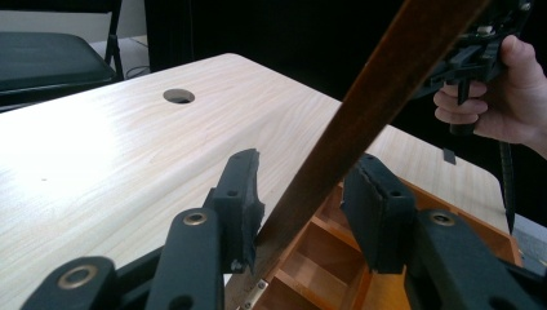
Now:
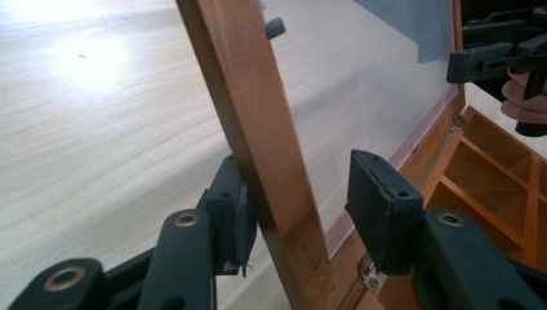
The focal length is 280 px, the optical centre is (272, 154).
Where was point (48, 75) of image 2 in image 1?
[18, 201]
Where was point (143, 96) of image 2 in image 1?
[95, 200]
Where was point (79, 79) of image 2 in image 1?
[43, 199]
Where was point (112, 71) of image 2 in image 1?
[69, 186]
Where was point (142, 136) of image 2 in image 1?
[96, 233]
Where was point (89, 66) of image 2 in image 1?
[50, 186]
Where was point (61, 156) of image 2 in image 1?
[33, 263]
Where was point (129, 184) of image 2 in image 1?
hidden
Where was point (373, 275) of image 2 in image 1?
[247, 300]
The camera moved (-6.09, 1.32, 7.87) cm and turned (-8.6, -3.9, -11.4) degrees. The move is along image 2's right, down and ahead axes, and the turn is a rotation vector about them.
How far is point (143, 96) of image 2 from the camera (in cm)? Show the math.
Match in image 1: (95, 200)
Lens distortion: small
Without the rotation = (95, 200) rotated by (8.6, 3.9, 11.4) degrees = (120, 125)
Disparity in y = 125 - 96 = 29 px
Pixels from centre = 125 - 154 = -29 px
Depth = (focal length * move down - pixels from centre * move ahead) / disparity = (280 * 1.32 - (-29) * 7.87) / 29 = (369.6 - (-228.23)) / 29 = 597.83 / 29 = 20.6 cm
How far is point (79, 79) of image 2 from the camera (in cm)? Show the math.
Match in image 1: (43, 199)
Lens distortion: small
Without the rotation = (43, 199) rotated by (8.6, 3.9, 11.4) degrees = (73, 114)
Disparity in y = 114 - 79 = 35 px
Pixels from centre = 114 - 154 = -40 px
Depth = (focal length * move down - pixels from centre * move ahead) / disparity = (280 * 1.32 - (-40) * 7.87) / 35 = (369.6 - (-314.8)) / 35 = 684.4 / 35 = 19.6 cm
